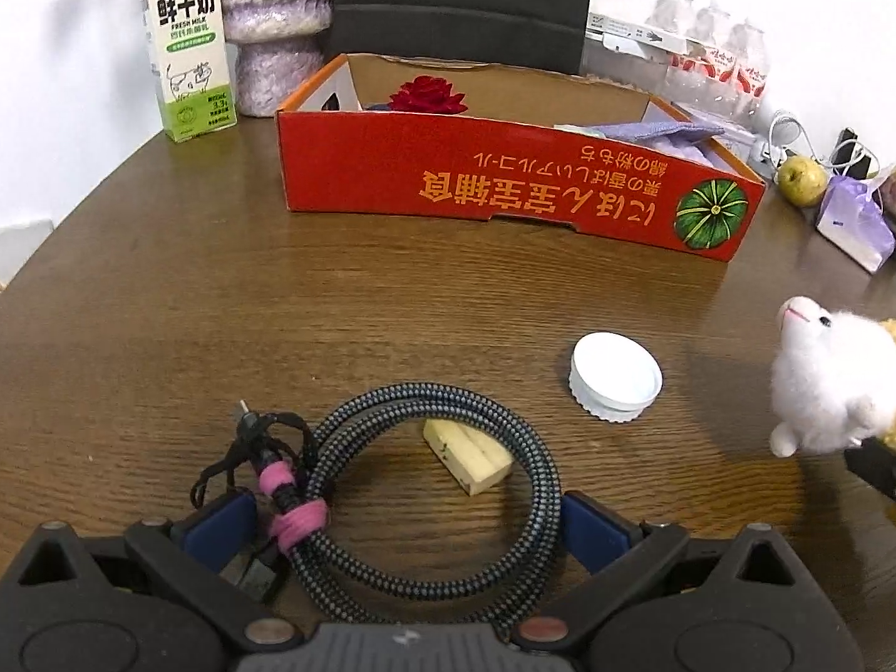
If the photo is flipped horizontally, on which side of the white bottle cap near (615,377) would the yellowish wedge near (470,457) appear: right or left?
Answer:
right
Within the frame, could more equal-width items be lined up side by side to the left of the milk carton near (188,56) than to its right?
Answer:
no
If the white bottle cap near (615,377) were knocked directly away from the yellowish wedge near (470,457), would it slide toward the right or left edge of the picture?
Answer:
right
